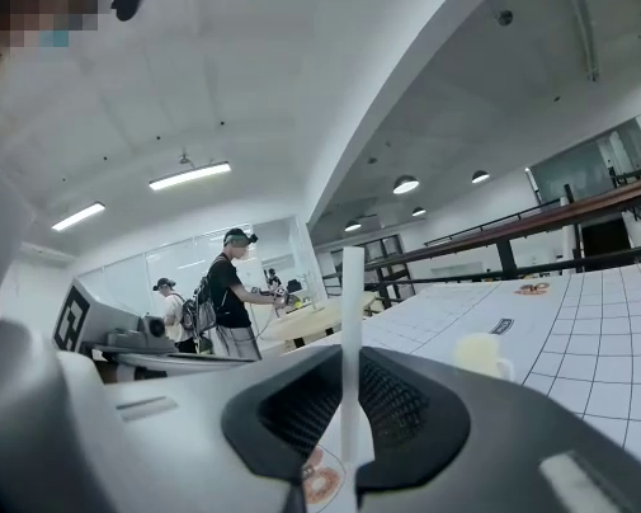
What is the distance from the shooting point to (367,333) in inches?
27.86

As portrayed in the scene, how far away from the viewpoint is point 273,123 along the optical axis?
9.344 ft

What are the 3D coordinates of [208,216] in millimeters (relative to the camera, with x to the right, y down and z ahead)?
(-2110, -735, 3407)

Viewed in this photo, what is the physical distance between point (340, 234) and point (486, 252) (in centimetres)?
495.4

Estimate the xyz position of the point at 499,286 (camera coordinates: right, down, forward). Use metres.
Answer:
(0.717, 0.126, 0.576)

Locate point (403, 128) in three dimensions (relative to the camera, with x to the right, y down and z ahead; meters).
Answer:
(1.572, -2.569, 3.176)

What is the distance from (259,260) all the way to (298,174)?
1.89m

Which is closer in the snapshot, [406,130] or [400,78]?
[400,78]

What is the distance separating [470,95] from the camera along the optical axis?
2331 millimetres

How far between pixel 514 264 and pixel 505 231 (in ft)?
0.55

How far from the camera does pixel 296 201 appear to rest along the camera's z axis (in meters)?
3.83

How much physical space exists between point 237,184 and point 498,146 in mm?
6500

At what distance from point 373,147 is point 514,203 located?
4214mm

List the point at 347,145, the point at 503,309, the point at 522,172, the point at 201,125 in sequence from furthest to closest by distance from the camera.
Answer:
the point at 522,172
the point at 201,125
the point at 347,145
the point at 503,309

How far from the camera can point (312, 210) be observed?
3280 millimetres

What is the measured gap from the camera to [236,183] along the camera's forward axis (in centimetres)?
353.6

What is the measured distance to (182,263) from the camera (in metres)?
3.27

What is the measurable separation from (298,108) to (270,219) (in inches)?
78.79

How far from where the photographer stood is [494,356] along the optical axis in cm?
20.4

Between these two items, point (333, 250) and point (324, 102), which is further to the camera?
point (333, 250)

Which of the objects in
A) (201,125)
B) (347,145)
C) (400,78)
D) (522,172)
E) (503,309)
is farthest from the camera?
(522,172)

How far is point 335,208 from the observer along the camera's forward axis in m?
5.47

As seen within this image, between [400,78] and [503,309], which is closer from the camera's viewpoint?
[503,309]
